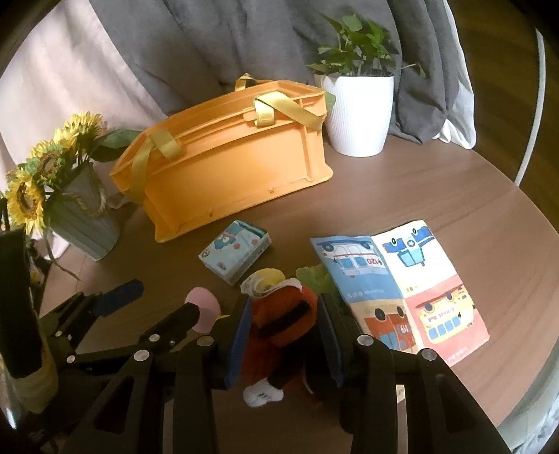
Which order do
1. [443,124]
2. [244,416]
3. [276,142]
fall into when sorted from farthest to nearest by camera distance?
[443,124] > [276,142] > [244,416]

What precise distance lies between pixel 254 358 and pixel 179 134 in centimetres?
22.6

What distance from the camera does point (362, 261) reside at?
0.188 m

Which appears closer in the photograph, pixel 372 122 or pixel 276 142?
pixel 276 142

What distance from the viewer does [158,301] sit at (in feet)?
0.769

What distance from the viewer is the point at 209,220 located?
29.5cm

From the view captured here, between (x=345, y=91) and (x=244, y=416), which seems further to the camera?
(x=345, y=91)

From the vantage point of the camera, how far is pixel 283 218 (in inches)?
11.25

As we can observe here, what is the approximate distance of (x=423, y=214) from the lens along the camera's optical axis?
248 millimetres

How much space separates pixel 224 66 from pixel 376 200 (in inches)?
14.47

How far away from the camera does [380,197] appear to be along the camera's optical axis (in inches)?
11.07

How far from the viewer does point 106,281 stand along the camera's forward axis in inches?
10.94

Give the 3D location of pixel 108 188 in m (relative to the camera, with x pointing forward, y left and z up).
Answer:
(0.391, 0.398, 0.097)

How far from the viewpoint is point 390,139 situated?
0.394 meters

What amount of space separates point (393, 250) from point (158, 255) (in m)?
0.311

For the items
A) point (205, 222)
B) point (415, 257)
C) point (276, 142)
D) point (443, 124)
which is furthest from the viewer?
point (443, 124)

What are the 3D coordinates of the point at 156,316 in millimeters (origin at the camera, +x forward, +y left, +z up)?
(220, 150, -106)

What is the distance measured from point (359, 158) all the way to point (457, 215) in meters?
0.193

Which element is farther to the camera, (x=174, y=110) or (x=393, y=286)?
(x=174, y=110)

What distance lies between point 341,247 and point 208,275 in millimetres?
156

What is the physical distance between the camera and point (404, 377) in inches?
2.24

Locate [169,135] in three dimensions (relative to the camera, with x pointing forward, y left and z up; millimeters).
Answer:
(204, 120, 102)

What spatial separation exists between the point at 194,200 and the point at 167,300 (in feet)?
0.446
